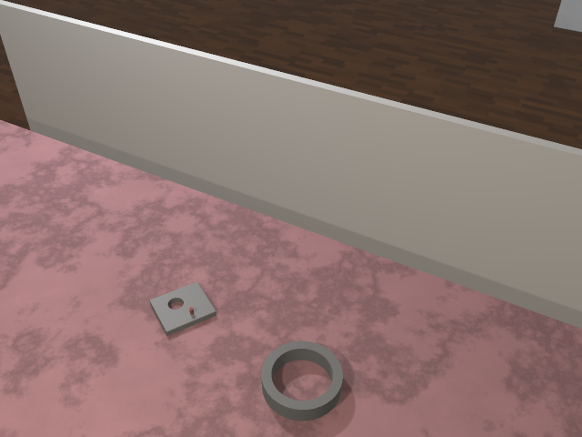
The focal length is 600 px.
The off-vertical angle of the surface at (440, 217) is 0°.
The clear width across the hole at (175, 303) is 0.9 inches.
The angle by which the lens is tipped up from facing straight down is 50°.
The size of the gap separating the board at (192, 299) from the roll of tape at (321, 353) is 4.4 inches.
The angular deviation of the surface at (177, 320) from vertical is 90°.
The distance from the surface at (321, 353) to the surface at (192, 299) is 8.1 inches.
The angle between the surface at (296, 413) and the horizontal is 89°.
